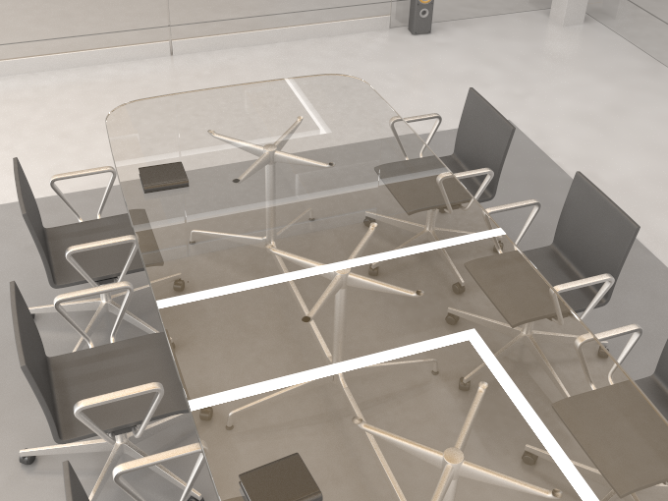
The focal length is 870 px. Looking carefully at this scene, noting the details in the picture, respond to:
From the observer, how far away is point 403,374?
280 centimetres

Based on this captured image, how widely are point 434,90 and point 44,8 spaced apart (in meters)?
2.66

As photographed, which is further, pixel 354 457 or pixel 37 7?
pixel 37 7

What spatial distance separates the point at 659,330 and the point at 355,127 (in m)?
1.71

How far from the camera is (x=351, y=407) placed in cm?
268

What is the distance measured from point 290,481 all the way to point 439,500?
0.41m

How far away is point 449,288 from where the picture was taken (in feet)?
10.3

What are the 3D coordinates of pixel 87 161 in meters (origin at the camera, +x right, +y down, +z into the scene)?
(-1.43, -0.52, 5.07)

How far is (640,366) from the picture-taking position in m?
3.87

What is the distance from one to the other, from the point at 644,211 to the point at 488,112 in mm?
1324

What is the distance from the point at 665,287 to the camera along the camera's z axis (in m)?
4.31

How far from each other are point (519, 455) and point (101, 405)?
1429 millimetres

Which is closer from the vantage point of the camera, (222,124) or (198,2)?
(222,124)

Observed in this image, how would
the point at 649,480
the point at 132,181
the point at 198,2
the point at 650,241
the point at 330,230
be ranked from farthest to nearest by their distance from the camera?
1. the point at 198,2
2. the point at 650,241
3. the point at 132,181
4. the point at 330,230
5. the point at 649,480

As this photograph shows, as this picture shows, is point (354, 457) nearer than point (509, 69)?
Yes

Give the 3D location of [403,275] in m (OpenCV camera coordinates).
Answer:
(0.25, 0.09, 3.19)

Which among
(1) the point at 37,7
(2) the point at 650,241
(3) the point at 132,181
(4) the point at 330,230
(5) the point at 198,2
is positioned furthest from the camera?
(5) the point at 198,2

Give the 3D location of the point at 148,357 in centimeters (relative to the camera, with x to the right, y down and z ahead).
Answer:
(-68, 39, 324)

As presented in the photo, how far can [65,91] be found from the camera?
18.8 ft

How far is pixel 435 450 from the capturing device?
2.56 metres

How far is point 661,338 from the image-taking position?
4021 millimetres

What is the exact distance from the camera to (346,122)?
4076 millimetres

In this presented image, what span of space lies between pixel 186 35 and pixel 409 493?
4.52 metres
